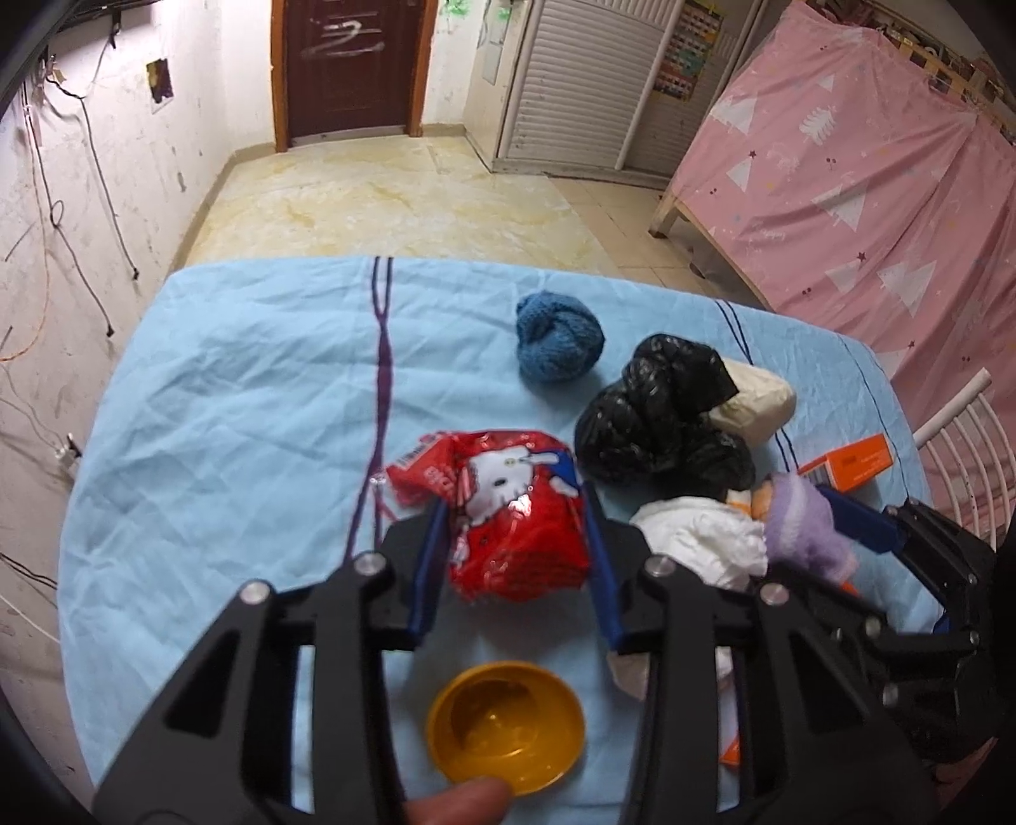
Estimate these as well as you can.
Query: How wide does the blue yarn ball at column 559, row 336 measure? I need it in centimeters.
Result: ~3.5 cm
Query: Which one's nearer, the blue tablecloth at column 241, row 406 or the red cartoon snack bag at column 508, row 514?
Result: the red cartoon snack bag
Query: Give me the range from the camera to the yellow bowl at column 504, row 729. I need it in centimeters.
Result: ~8.8 cm
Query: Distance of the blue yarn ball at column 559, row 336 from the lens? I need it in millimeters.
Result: ~145 mm
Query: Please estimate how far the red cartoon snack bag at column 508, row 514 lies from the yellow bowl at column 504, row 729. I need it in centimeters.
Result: ~7.1 cm
